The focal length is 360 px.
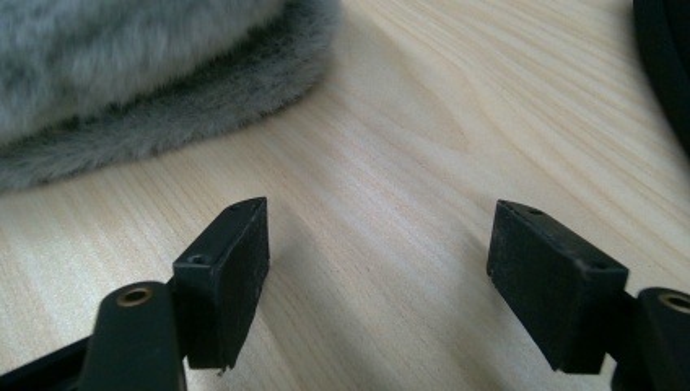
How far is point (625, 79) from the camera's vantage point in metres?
0.141

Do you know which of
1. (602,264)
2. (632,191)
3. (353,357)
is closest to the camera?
(602,264)

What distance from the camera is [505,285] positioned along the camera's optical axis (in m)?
0.089

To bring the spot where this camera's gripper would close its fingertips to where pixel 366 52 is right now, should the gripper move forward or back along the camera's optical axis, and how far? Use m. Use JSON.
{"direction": "forward", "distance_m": 0.033}

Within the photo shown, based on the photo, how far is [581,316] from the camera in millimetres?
63

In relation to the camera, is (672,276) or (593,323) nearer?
(593,323)

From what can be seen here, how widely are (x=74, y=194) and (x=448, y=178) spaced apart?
0.414ft

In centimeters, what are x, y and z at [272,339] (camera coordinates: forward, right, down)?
(9.9, -2.0, 4.1)

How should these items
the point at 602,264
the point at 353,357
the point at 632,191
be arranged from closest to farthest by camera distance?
the point at 602,264, the point at 353,357, the point at 632,191

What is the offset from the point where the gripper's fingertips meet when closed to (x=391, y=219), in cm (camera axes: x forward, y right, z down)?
(0.3, 0.6, 0.1)

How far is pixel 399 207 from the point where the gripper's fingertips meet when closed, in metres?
0.011

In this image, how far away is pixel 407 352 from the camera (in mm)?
99

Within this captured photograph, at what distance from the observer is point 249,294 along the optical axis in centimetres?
7.7

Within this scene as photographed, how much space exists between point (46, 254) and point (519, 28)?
0.645 ft

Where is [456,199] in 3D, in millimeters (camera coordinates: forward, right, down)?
(119, 38, 1)

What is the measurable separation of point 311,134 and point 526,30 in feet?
0.349

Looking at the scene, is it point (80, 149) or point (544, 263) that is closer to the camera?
point (544, 263)

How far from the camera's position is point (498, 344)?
0.100m

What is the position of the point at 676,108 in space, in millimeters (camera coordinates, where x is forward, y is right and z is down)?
(127, 120, -31)

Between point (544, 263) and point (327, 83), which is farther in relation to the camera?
point (327, 83)

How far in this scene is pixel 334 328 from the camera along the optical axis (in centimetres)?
10.1

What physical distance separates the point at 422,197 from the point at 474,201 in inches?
0.69

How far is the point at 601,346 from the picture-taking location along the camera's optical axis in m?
0.064

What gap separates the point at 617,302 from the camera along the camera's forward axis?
2.42 inches

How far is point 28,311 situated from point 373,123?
0.400 feet

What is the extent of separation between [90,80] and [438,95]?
0.392ft

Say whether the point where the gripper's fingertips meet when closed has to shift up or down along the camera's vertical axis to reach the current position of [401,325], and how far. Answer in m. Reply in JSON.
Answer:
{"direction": "down", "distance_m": 0.031}
